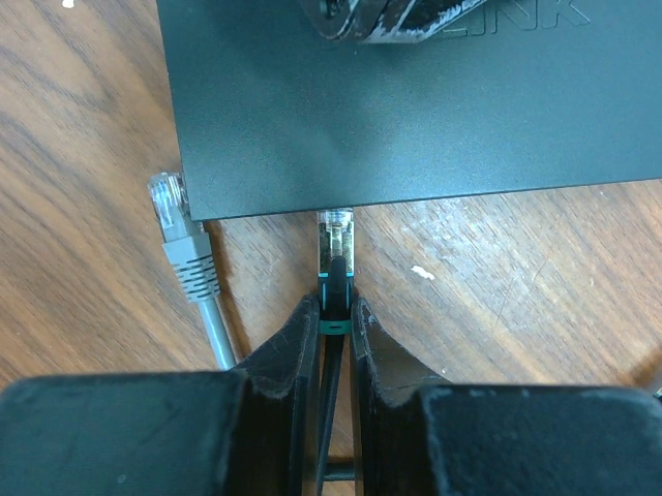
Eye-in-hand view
Q: how far away is the surface at (478, 94) from the camera in this shot
I need it in centimetres. Spell it out.
A: eleven centimetres
Q: Which has more distance from the camera: the surface at (152, 313) or the surface at (243, 63)?
A: the surface at (152, 313)
Q: Would you say the surface at (390, 143) is behind the surface at (57, 342), depth-wise, from the camera's view? Yes or no?
A: no
Q: Is the surface at (608, 93) less than 18 centimetres from the camera? Yes or no?
A: yes
Q: Along the viewing direction, how far away is the surface at (457, 29)? I need it in centimetres. Spell it out.
A: eleven centimetres
